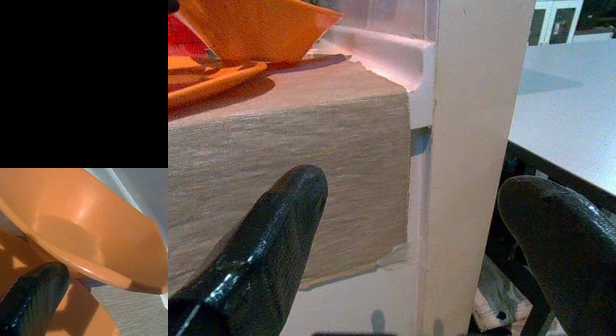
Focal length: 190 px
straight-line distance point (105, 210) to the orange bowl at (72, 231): 0.054 m.
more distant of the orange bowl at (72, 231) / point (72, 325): The orange bowl at (72, 231).
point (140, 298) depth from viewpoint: 0.233 m.
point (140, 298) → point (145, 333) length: 0.043 m.
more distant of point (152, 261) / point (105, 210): Point (105, 210).
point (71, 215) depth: 0.252 m.
